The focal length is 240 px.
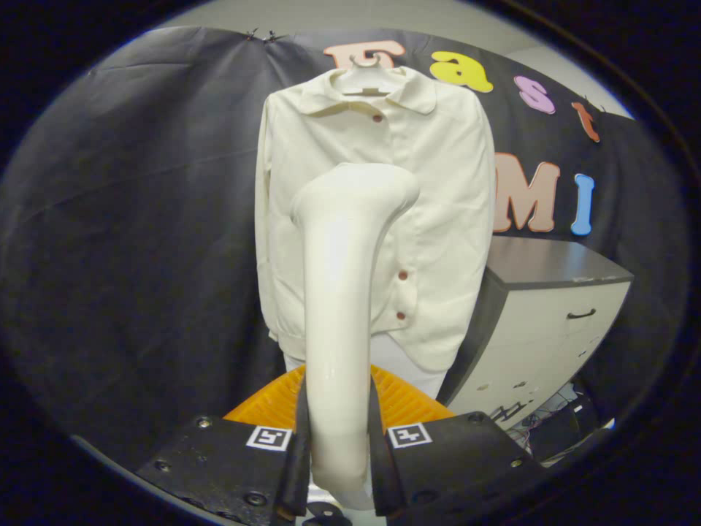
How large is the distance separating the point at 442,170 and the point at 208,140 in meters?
0.499

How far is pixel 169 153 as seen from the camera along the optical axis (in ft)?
1.121

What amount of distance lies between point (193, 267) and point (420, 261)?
0.448 metres

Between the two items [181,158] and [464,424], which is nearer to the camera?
[464,424]

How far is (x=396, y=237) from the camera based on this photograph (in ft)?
1.131

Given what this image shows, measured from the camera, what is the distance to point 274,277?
38.9 cm

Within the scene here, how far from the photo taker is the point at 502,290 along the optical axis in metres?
0.324

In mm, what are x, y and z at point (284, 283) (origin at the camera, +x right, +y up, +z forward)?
(-110, -39, 388)

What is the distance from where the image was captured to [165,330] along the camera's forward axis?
382 mm

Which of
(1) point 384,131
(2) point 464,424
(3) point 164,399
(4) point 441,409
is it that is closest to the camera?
(2) point 464,424

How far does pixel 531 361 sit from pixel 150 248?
85.8 cm

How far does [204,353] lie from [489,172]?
0.721 m

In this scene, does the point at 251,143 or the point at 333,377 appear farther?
the point at 251,143

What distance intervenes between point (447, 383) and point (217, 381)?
23.07 inches

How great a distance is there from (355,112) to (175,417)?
87.9 centimetres

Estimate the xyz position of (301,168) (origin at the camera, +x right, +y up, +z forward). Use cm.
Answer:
(-7.2, 16.6, 33.3)

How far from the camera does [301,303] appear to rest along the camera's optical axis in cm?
39.6

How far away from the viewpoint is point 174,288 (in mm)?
401

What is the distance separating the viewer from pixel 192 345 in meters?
0.432

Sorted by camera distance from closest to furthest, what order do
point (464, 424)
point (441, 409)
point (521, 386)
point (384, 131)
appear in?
point (464, 424)
point (441, 409)
point (384, 131)
point (521, 386)

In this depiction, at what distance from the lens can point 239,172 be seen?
0.493 metres

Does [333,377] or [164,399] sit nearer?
[333,377]

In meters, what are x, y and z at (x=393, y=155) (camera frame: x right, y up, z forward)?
(0.063, 0.180, 0.314)
